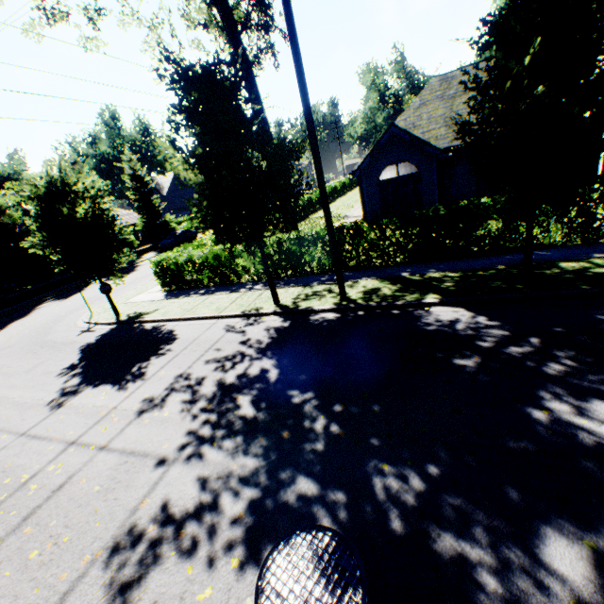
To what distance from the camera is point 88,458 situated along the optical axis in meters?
5.58

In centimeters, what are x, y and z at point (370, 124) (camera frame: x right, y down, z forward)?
(1743, -4532, 7694)

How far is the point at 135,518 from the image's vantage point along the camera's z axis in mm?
4227

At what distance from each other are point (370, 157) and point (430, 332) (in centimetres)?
1407

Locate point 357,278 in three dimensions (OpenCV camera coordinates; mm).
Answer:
(1970, -825, 10773)

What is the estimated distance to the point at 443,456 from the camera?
402 centimetres

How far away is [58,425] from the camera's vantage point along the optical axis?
267 inches

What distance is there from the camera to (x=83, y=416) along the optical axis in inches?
271

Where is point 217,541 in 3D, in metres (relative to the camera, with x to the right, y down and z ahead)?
(-1.03, 2.92, 3.69)

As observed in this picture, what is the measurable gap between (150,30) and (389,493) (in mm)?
20775

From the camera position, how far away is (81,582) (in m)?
3.61

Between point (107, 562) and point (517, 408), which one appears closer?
point (107, 562)

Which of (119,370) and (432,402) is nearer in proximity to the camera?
(432,402)

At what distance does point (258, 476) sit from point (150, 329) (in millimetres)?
8560

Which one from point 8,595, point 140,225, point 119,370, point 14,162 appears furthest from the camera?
point 14,162

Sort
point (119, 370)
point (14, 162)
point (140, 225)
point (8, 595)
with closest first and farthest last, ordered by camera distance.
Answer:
point (8, 595), point (119, 370), point (140, 225), point (14, 162)

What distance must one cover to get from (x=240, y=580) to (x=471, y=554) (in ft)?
7.93

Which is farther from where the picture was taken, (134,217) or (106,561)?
(134,217)

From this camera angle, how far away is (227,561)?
346cm

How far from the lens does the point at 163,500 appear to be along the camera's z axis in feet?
14.4

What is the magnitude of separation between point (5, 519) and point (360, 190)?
20.5 metres

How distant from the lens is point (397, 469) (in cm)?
400

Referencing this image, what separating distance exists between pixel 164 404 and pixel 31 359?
841 cm
